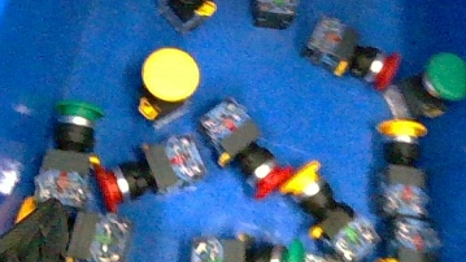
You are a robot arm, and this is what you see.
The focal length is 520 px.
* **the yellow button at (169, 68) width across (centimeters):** 3.9
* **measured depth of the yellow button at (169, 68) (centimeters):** 35.7
